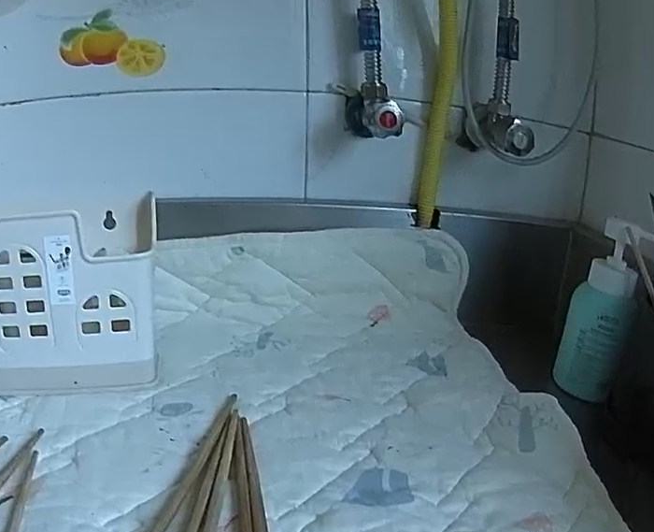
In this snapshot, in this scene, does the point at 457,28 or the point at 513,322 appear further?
the point at 513,322

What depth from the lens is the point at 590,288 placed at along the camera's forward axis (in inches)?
18.99

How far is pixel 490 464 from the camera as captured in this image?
14.11 inches

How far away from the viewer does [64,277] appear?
1.223 feet

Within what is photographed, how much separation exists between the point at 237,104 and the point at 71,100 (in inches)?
6.21

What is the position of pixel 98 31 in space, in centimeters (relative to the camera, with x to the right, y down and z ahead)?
(-19.8, -23.3, 48.5)

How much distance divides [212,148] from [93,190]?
123 millimetres

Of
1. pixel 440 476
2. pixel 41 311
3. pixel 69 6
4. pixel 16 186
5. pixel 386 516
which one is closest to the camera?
pixel 386 516

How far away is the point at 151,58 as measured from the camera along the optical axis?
0.504 metres

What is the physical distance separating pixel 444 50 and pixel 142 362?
0.400 metres

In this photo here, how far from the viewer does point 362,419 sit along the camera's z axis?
0.402 meters

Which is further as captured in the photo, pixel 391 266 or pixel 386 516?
pixel 391 266

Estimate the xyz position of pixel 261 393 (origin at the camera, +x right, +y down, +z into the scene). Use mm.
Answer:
(-49, 96, 425)

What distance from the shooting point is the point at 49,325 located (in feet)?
1.248

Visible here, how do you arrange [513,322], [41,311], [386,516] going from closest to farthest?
[386,516] → [41,311] → [513,322]

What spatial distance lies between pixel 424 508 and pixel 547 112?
460mm

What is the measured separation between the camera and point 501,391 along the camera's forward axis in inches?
17.84

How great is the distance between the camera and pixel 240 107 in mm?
536

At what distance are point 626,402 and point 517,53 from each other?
323mm

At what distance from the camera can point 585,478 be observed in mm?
356

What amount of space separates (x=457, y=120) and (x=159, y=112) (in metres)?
0.294

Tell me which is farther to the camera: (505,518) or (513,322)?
(513,322)

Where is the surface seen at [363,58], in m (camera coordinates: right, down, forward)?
(0.042, -0.194, 0.515)
